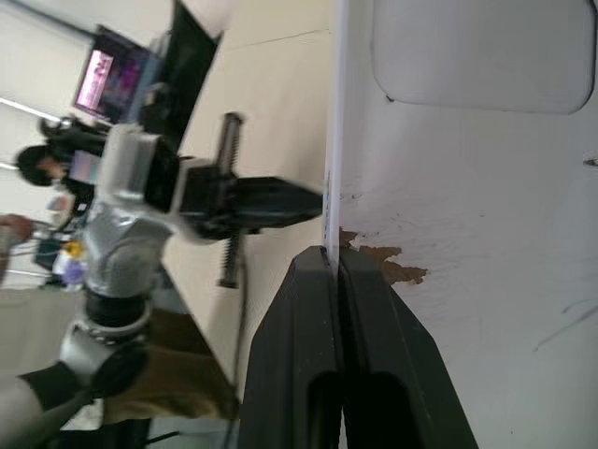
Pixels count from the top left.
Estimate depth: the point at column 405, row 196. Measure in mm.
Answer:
Around 110 mm.
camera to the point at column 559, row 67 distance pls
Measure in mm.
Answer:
The camera is 125 mm from the point at column 559, row 67.
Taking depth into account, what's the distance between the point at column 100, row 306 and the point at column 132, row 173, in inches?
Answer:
I'd say 6.7 in.
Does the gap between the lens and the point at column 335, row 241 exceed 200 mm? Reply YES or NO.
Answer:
NO
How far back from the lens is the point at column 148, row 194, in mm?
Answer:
About 210 mm.
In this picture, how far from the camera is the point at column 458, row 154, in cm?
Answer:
11.3 cm from the camera.
